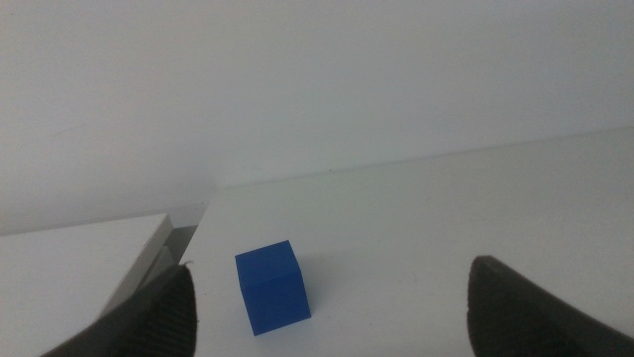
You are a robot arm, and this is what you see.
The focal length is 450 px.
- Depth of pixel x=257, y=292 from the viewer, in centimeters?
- about 35.7 cm
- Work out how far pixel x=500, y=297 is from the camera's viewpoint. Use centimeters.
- about 10.0 cm
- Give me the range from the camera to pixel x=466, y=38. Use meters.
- about 0.563 m
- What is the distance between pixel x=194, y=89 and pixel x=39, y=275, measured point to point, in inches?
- about 11.5 in
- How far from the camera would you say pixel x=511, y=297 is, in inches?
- about 3.7 in
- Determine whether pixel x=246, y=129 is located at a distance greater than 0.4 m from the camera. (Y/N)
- Y
